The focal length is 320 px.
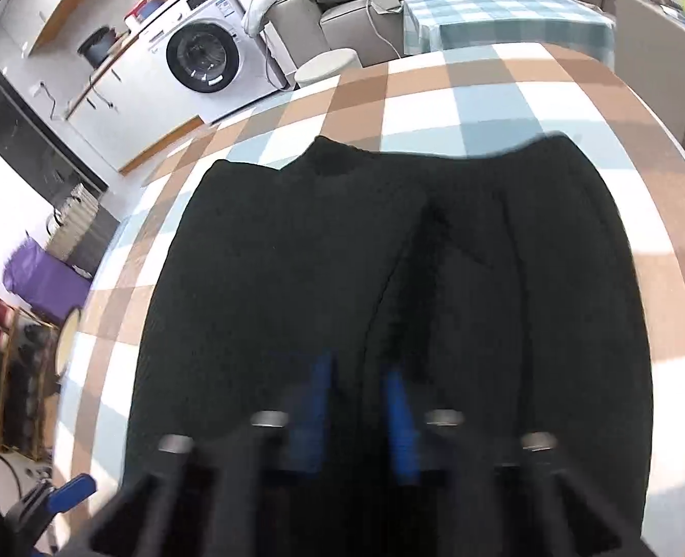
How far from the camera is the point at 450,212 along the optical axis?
0.594ft

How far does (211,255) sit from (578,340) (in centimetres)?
24.3

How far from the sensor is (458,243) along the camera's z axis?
172 mm

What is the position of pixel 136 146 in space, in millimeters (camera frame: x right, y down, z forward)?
(-1711, -1090, 2021)

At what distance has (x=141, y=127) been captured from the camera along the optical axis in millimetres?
1850

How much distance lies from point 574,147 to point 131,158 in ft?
9.670

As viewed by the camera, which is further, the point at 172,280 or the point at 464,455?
the point at 172,280

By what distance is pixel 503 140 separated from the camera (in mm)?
199

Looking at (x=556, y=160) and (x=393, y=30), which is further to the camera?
(x=393, y=30)

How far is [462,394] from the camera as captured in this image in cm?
12.7

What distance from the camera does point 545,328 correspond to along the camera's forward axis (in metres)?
0.131

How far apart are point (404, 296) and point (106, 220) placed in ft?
5.160

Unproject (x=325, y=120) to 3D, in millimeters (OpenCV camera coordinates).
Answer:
(-19, -167, 301)

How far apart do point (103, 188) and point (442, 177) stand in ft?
10.095

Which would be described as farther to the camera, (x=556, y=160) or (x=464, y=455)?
(x=556, y=160)

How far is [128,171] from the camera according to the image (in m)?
2.236

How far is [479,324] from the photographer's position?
143 millimetres

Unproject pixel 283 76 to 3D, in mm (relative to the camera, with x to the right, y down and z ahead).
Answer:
(-351, -1174, 1532)

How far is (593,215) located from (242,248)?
235mm

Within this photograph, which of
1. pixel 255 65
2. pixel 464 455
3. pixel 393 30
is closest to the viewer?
pixel 464 455

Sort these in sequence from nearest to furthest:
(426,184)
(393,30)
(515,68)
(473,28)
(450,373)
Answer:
(450,373) → (426,184) → (515,68) → (473,28) → (393,30)

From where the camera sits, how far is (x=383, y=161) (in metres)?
0.217

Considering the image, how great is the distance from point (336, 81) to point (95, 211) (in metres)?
1.380
